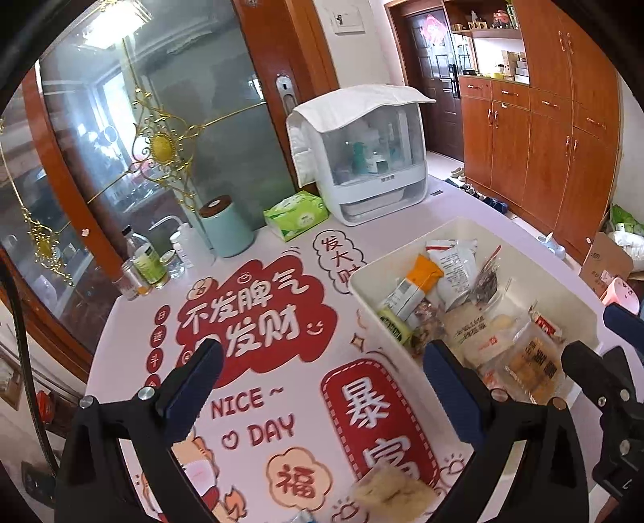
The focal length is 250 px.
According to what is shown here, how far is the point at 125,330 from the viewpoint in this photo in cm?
50.8

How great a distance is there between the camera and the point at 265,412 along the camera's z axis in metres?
0.30

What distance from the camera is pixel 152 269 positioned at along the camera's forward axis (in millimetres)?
571

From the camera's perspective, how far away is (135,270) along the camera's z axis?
1.832 feet

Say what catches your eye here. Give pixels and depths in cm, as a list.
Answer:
- counter (282, 322): 41.7 cm

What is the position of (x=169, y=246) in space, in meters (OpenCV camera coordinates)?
(-0.435, -0.075, 0.615)

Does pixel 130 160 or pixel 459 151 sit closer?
pixel 130 160

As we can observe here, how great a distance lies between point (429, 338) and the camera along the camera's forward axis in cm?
29.2

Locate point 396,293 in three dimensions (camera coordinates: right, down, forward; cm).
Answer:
(11.1, 3.0, 35.1)

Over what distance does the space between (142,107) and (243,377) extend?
67.8 cm

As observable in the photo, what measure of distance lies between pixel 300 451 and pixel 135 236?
2.090 feet

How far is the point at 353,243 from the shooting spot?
0.53 m

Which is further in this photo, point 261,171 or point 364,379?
point 261,171

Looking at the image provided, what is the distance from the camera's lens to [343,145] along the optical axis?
1.473 feet

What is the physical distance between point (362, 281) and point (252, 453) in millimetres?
287

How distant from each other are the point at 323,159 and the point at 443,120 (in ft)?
9.34

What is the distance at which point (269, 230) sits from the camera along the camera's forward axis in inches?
25.88

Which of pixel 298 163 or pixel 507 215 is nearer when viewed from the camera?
pixel 298 163
